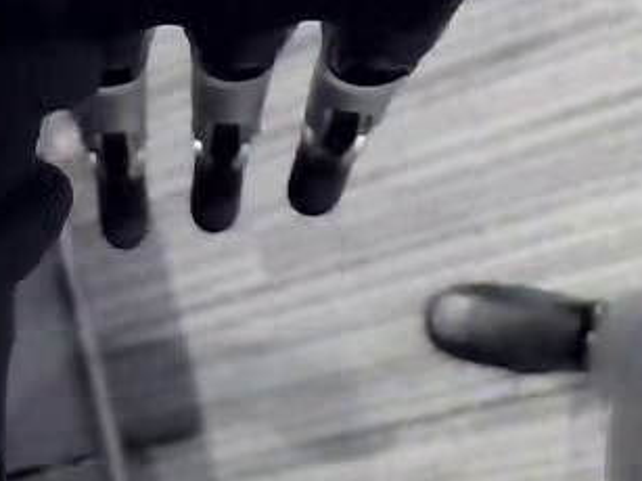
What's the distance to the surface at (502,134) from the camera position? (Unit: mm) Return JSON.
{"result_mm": 614}
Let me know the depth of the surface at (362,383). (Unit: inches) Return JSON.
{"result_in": 23.0}
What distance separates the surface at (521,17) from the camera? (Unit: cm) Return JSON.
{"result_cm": 63.2}
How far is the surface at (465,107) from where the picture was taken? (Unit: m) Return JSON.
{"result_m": 0.622}
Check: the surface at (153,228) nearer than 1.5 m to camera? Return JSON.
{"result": true}
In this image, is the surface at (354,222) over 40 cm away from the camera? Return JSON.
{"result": true}
